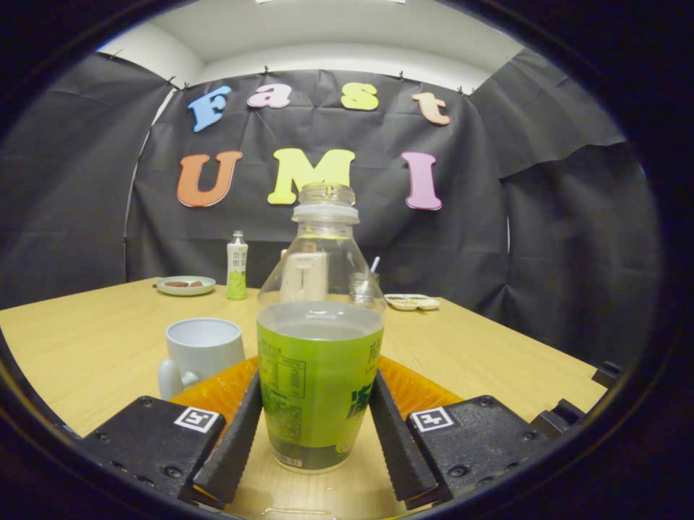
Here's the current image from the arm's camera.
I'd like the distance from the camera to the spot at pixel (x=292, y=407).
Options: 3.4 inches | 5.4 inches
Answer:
3.4 inches
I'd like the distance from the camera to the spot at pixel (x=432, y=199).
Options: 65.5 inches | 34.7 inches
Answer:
34.7 inches
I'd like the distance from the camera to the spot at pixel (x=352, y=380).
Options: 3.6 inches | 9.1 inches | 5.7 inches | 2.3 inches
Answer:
3.6 inches
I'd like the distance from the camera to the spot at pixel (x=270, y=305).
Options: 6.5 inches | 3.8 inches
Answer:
3.8 inches
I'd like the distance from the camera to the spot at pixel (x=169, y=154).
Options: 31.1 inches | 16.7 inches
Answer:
31.1 inches
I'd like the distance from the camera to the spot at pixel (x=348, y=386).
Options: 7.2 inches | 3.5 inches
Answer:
3.5 inches
